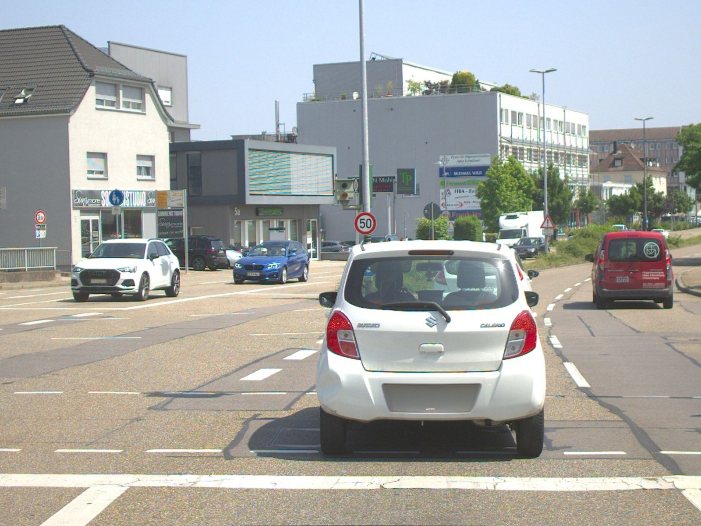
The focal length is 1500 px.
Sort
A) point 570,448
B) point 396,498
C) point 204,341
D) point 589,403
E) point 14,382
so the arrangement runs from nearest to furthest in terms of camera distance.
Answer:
point 396,498 → point 570,448 → point 589,403 → point 14,382 → point 204,341

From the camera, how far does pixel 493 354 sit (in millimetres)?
10023

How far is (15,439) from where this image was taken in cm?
1173

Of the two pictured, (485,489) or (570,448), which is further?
(570,448)

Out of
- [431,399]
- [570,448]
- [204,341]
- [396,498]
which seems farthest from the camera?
[204,341]

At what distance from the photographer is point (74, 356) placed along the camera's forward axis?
19712 mm

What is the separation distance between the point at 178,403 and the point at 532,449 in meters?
4.95

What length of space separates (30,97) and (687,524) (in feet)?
225

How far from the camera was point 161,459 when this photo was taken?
1063cm

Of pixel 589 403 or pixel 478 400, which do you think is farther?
pixel 589 403

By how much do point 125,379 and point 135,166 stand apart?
60.7 meters

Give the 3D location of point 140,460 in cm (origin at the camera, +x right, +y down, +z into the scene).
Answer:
(-148, 138, 1058)

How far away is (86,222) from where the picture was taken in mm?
71996

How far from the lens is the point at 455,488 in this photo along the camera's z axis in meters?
9.37

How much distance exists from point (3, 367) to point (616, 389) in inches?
288

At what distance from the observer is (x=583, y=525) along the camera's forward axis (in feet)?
27.1

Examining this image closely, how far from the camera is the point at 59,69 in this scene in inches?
2950

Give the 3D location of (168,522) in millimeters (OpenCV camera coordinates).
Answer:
(-1002, 1420, 8277)

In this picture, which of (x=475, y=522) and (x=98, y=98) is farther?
(x=98, y=98)

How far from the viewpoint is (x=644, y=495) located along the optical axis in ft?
29.7

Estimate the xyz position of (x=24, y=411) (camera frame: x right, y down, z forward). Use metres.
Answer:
(-2.95, 1.34, 13.60)

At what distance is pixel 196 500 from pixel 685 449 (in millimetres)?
4135

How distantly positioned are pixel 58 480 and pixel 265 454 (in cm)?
172
